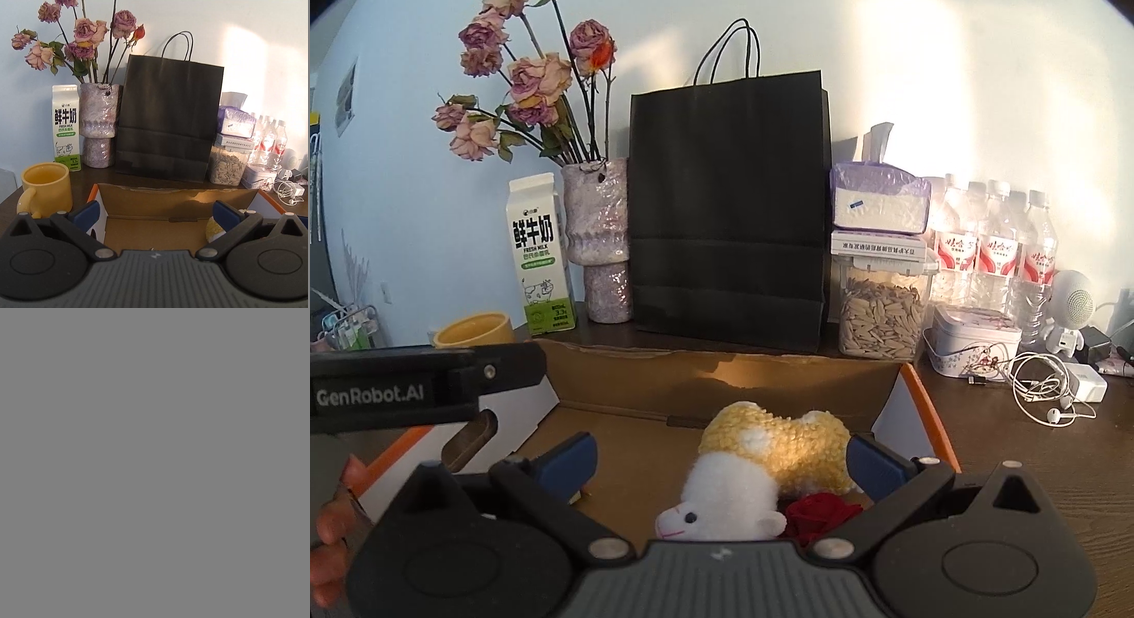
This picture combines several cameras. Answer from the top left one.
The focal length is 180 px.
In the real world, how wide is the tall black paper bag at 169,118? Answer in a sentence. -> I'd say 25.5 cm.
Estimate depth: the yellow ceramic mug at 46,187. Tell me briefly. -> Roughly 24.3 cm.
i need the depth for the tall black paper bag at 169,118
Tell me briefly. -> About 45.0 cm from the camera.
